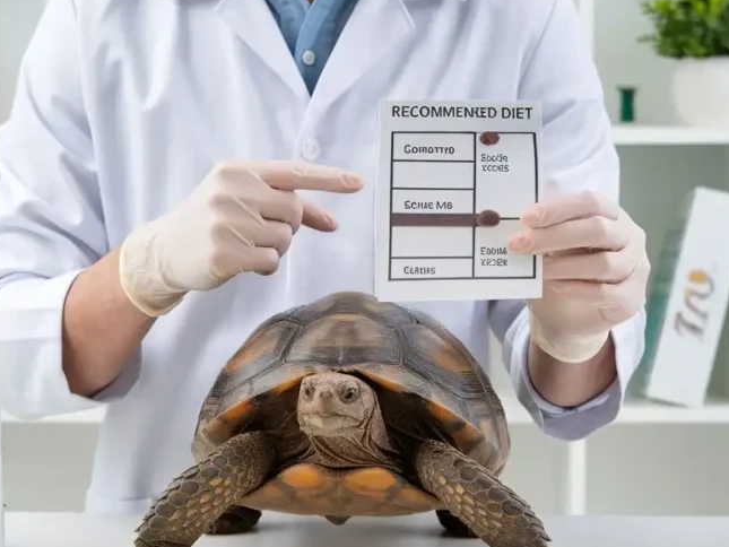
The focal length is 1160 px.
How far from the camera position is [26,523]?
1047 millimetres

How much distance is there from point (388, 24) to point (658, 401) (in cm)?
98

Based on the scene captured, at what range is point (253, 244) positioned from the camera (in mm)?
1033

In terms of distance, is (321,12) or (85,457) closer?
(321,12)

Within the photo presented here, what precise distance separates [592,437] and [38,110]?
1.35 m

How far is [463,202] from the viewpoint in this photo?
91cm

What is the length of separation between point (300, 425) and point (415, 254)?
0.17 metres

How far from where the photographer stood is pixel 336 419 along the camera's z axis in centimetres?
90

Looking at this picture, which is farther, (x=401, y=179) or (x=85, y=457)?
(x=85, y=457)

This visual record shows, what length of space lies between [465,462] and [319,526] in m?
0.24

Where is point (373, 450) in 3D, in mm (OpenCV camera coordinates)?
(7, 144, 945)

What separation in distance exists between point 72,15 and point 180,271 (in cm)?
45

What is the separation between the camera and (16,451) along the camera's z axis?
7.33 feet

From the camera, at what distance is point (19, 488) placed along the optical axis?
224cm

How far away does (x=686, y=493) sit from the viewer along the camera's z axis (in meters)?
2.29

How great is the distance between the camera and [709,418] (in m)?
2.00

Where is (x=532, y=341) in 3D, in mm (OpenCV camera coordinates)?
(176, 72, 1226)

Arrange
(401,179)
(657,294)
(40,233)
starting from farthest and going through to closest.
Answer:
(657,294), (40,233), (401,179)

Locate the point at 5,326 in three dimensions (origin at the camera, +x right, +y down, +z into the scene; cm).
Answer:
(-38, 6, 121)

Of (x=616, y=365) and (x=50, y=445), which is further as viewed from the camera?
(x=50, y=445)

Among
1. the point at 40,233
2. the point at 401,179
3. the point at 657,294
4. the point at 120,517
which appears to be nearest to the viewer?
the point at 401,179

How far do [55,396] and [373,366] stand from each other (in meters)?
0.43

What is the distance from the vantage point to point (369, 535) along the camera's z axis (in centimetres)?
105
